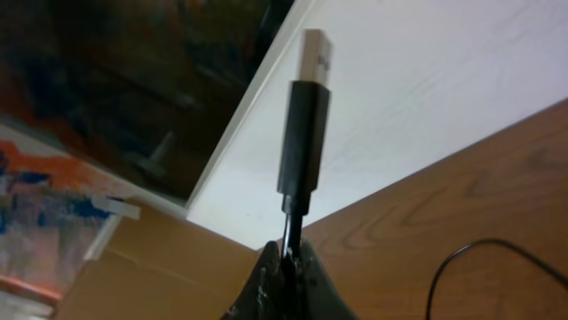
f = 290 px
farther target (the surface at x=516, y=265, the surface at x=27, y=82) = surface at x=27, y=82
measured depth of the surface at x=227, y=248 (cm) = 127.9
distance to the surface at x=391, y=182 minus distance to the surface at x=414, y=125 (cm) = 14.1
the surface at x=67, y=276 z distance from camera (cm) = 97.8
depth to the surface at x=376, y=136 (cm) = 55.1
3D dist the surface at x=376, y=136 to the surface at x=67, y=276 (cm) = 110.7
